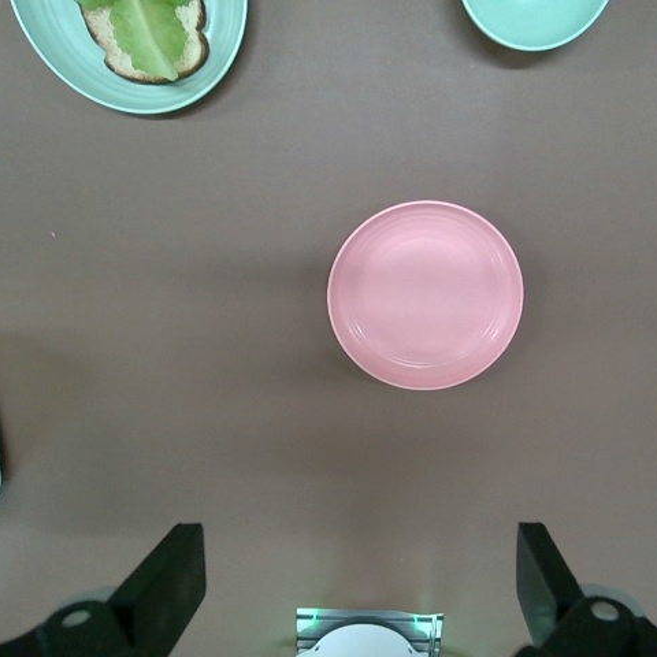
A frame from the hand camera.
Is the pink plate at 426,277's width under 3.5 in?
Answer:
nope
